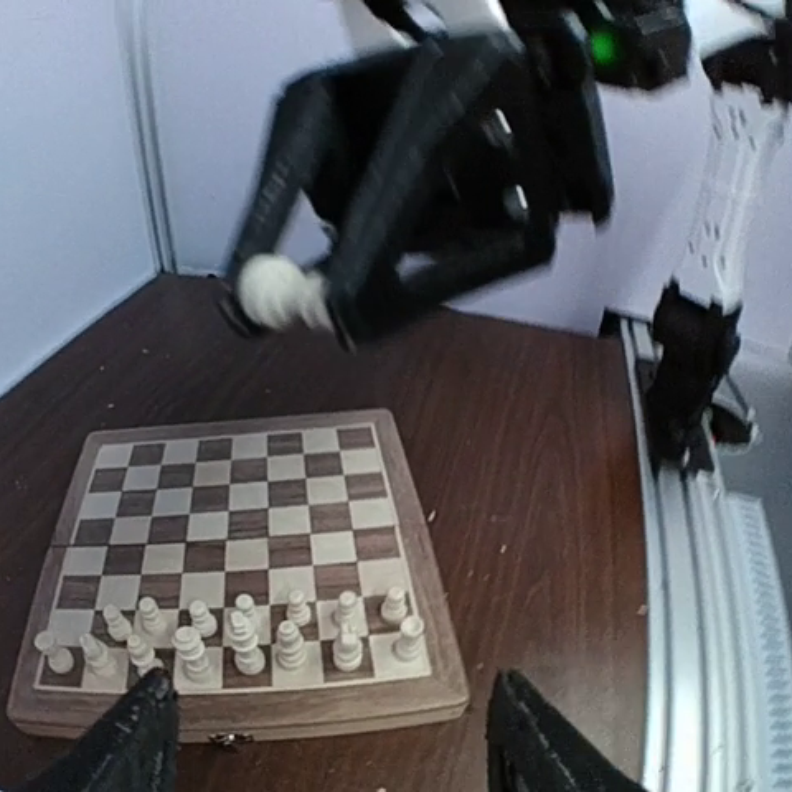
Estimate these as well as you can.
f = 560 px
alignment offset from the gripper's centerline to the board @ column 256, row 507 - Left by 6.0 cm, down by 15.2 cm
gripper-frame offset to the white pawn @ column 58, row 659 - Left by 17.7 cm, down by 18.3 cm, forward by 14.8 cm
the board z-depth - 42.0 cm
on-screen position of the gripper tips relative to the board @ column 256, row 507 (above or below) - Below
